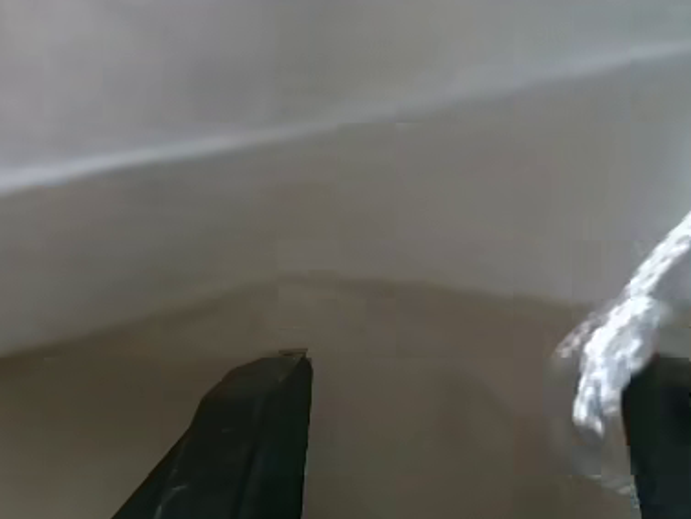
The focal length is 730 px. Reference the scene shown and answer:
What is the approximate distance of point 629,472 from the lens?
8.9 centimetres

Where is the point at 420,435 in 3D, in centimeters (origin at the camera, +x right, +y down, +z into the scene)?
(1.0, 2.4, 9.7)

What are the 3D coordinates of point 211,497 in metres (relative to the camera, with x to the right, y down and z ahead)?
(-0.012, 0.022, 0.066)

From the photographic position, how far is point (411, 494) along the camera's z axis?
0.091 m

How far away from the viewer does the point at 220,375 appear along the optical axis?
9.7 centimetres

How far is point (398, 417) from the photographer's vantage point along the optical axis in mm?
99

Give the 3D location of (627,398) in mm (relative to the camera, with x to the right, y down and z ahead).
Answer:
(36, 18, 89)

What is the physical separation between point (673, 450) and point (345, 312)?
0.157ft

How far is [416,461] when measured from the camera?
0.094 metres

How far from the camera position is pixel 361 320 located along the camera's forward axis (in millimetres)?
105

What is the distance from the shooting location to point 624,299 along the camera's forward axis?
94 millimetres

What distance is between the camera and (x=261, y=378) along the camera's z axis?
0.268 feet

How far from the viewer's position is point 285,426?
7.9cm
